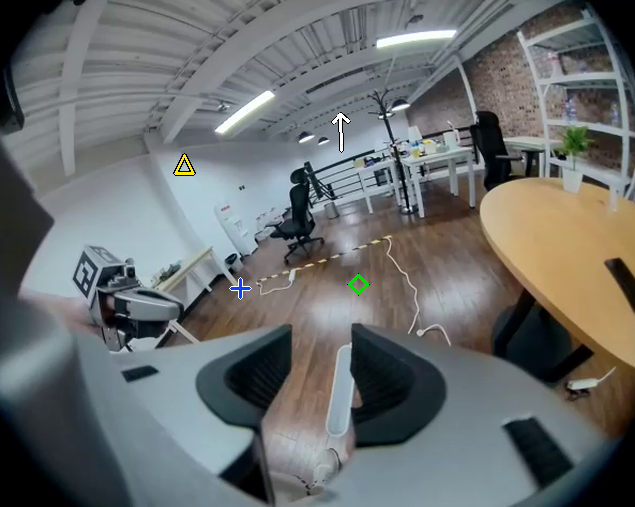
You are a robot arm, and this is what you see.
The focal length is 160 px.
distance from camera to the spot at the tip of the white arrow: 15.3 feet
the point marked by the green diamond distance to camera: 4.6 feet
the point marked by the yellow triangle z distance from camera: 6.8 feet
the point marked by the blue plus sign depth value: 6.9 feet
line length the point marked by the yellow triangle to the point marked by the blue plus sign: 7.7 feet
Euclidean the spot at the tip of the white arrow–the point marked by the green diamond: 20.5 feet
